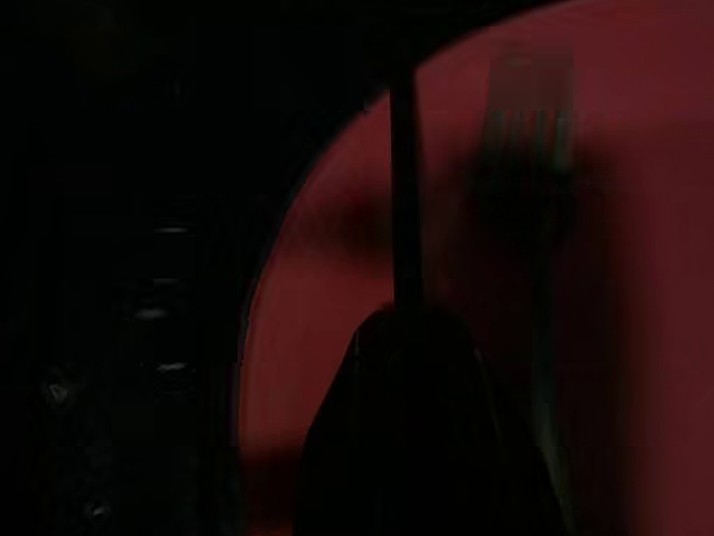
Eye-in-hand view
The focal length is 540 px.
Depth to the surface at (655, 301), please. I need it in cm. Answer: 12.4
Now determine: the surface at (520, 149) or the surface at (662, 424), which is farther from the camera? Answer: surface at (520, 149)
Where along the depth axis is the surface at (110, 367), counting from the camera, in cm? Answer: 13.7
